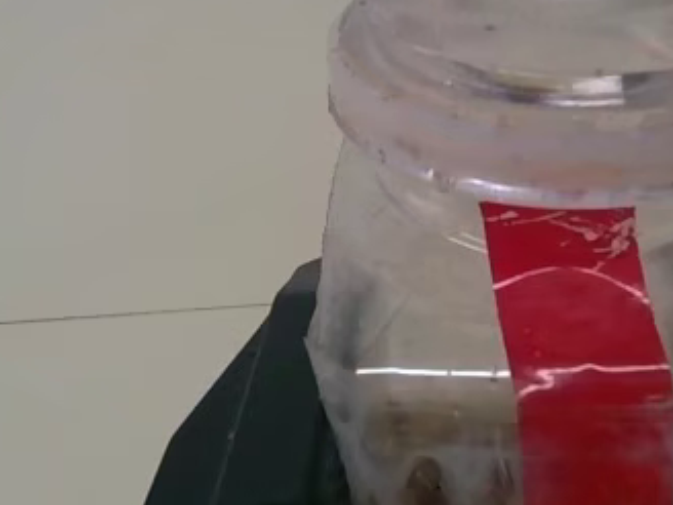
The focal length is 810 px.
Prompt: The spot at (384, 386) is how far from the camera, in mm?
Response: 62 mm

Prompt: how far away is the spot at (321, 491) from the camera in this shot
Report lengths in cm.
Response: 6.2 cm

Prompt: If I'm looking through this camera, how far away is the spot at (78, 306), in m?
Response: 0.286 m

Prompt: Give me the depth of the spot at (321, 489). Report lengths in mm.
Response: 62 mm

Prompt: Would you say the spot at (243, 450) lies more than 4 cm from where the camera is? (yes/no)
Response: Yes

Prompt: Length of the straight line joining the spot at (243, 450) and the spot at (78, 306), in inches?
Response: 9.3 in

